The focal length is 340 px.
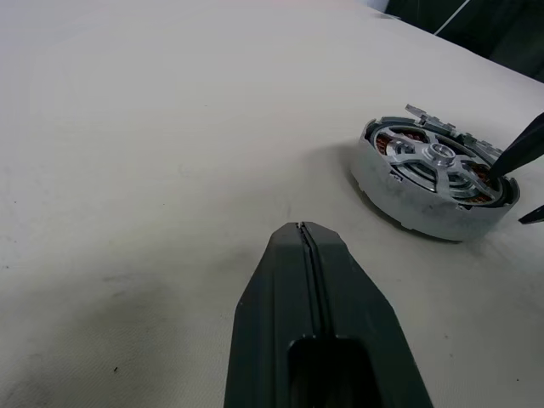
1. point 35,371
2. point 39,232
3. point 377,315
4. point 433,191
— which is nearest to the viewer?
point 377,315

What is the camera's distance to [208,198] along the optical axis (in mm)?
159

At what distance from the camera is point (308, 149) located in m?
0.214

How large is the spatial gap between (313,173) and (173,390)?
13.5 centimetres

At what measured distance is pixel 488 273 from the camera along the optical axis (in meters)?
0.172

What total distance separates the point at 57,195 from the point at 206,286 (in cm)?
7.5

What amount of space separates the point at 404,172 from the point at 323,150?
58mm

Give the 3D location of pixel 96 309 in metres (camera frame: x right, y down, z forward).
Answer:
(-0.057, 0.034, 0.108)

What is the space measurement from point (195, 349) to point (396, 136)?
161mm

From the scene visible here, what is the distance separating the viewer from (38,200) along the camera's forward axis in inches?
5.26

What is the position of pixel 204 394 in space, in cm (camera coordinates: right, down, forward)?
(-2.0, 5.3, 9.5)

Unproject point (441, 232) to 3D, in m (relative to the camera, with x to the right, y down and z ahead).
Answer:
(0.088, 0.014, 0.175)

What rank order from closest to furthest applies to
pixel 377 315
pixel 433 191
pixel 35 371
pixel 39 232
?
pixel 377 315
pixel 35 371
pixel 39 232
pixel 433 191

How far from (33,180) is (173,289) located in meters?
0.080

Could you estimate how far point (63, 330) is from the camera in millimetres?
101

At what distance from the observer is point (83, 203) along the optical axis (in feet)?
0.455

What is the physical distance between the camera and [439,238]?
18.4 cm

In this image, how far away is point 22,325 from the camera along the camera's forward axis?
99 mm

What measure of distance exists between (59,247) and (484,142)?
0.791 feet

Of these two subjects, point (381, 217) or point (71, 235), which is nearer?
point (71, 235)

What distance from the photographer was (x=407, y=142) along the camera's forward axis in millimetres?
197

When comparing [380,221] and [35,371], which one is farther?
[380,221]

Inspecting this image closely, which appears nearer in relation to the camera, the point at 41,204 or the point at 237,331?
the point at 237,331
